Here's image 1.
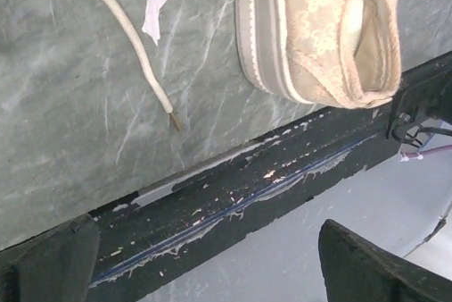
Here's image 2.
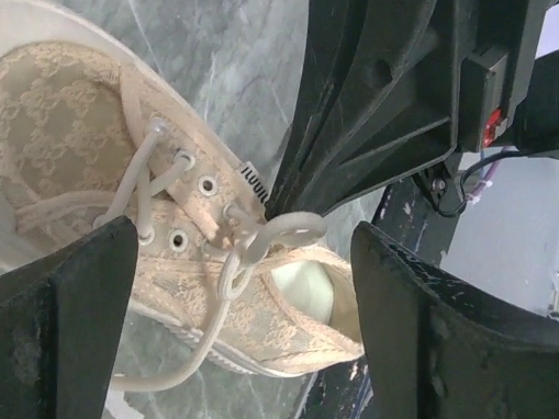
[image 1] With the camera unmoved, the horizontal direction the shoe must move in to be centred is left.
